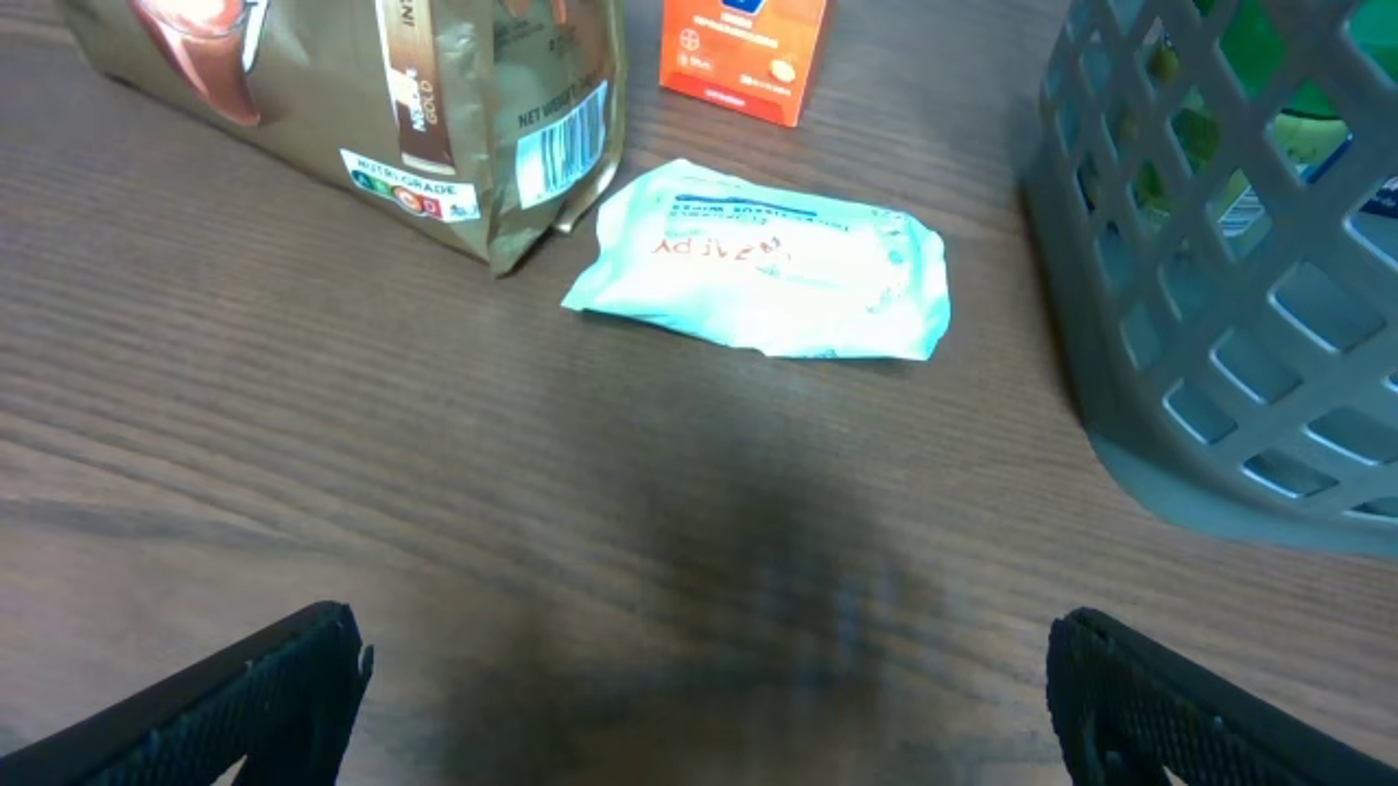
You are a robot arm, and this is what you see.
Is the light blue packet over 3 centimeters across? Yep
The light blue packet doesn't move. Which direction in the frame, up or down, does the orange box seen at <739, 44> have to travel to reach it? Down
